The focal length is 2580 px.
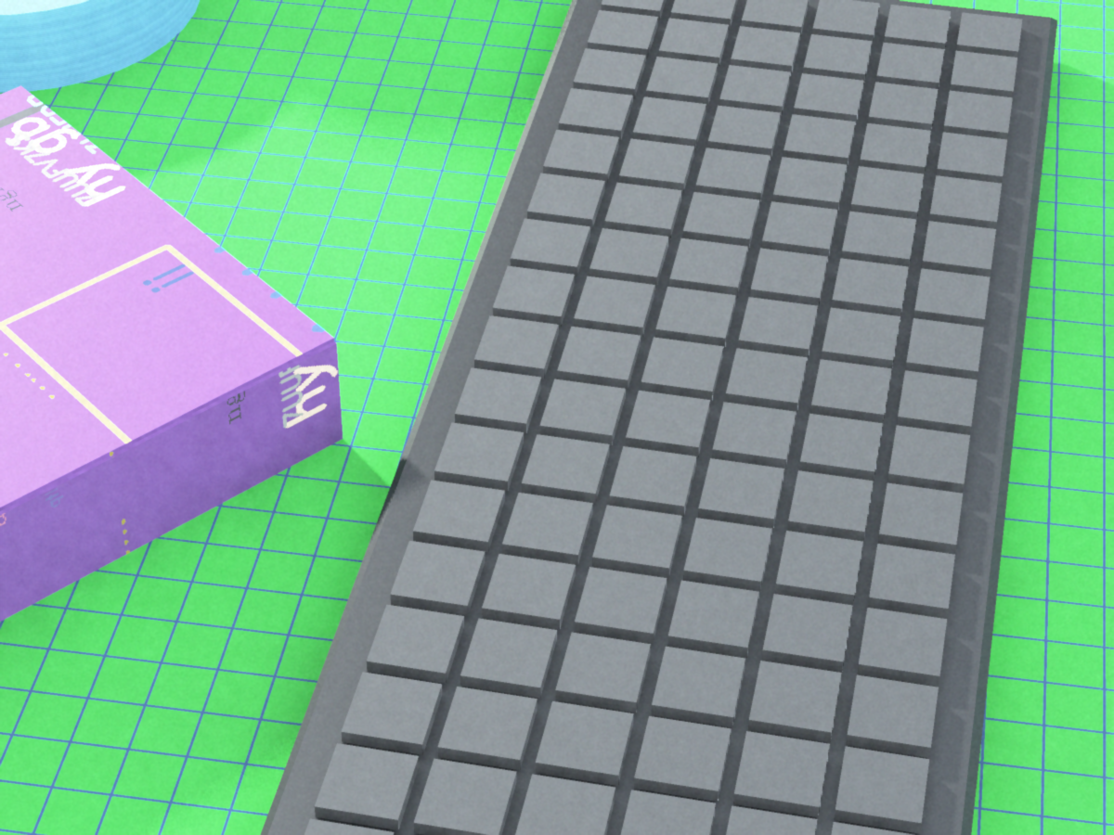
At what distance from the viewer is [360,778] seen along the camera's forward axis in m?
0.486

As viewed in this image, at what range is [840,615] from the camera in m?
0.519

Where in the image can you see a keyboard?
[708, 444]

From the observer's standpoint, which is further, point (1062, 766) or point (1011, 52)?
point (1011, 52)

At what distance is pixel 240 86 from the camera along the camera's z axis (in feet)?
2.268

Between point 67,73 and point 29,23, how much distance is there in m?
0.019

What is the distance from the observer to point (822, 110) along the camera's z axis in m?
0.654

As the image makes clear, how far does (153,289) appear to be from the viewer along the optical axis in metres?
0.578

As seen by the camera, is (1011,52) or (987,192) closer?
(987,192)

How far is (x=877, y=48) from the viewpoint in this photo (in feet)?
2.235

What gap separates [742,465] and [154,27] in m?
0.239

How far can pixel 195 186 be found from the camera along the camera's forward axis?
2.156 ft

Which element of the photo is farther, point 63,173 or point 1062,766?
point 63,173

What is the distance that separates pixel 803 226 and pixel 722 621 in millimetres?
134

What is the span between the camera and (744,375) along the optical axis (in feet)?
1.887

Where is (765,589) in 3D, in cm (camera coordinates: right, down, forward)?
(4.3, 3.5, 52.9)

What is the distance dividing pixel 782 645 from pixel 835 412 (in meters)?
0.074

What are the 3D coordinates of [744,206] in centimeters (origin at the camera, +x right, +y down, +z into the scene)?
(4.5, -5.1, 62.3)
